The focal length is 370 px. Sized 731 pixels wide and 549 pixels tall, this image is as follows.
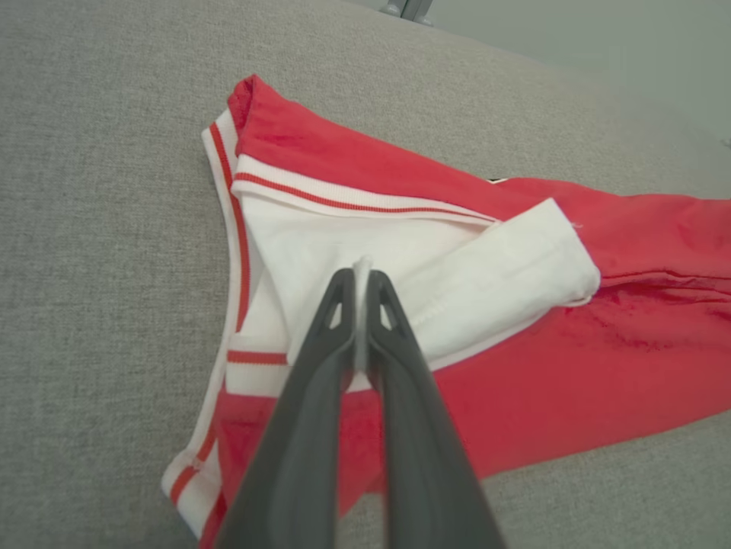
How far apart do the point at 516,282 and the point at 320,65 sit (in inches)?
7.47

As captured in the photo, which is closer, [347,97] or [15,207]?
[15,207]

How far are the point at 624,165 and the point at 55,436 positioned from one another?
0.408m

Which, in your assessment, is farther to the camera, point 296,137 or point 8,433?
point 296,137

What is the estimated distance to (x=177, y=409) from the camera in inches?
4.90

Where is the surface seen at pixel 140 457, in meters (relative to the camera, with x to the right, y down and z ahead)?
(-0.072, 0.059, 0.116)

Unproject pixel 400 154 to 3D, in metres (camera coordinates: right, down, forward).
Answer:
(0.018, -0.060, 0.185)

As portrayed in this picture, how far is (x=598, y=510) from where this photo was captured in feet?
0.567

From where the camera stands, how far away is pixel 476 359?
0.537 ft

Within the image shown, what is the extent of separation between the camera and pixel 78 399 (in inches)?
4.52

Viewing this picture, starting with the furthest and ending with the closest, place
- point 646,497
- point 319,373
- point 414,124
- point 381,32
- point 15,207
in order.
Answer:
1. point 381,32
2. point 414,124
3. point 646,497
4. point 15,207
5. point 319,373

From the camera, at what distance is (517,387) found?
0.547 feet

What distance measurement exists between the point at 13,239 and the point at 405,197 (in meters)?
0.154

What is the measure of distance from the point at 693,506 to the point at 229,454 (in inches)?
9.53

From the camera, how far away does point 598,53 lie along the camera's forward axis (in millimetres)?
751

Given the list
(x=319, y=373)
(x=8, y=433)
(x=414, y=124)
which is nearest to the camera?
(x=319, y=373)

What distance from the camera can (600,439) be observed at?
0.179 meters

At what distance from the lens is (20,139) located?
0.142 m

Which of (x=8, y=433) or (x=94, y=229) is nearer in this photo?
(x=8, y=433)

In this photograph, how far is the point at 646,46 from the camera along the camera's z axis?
0.744 m

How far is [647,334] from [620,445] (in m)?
0.061

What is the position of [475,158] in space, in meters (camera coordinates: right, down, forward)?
(0.071, -0.076, 0.243)

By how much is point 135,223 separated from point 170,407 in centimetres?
7.4
